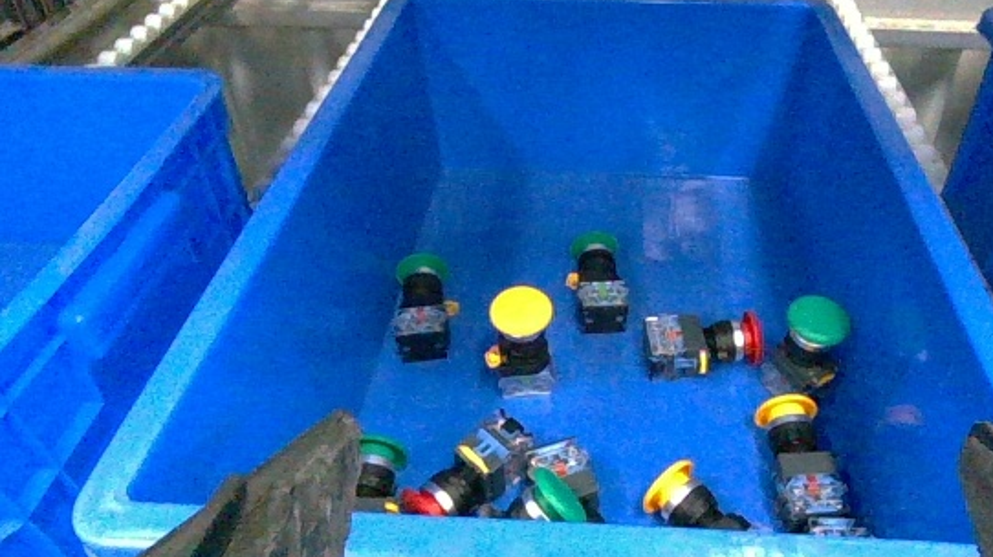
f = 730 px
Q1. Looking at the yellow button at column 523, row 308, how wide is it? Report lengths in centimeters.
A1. 4.1 cm

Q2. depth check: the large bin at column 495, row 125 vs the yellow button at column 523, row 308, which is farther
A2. the large bin

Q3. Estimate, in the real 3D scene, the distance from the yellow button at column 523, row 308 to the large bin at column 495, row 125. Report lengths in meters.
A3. 0.252 m

